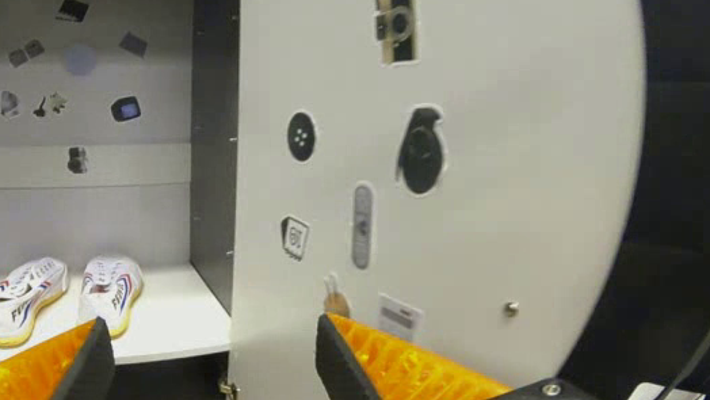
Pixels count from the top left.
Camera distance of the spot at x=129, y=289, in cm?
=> 50.6 cm
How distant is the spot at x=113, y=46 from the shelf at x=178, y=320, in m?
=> 0.457 m
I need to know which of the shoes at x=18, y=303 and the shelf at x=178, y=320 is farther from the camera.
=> the shelf
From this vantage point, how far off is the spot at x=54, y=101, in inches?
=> 19.9 in
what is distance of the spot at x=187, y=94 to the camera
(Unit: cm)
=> 61.9 cm
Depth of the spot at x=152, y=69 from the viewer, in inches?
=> 22.9 in
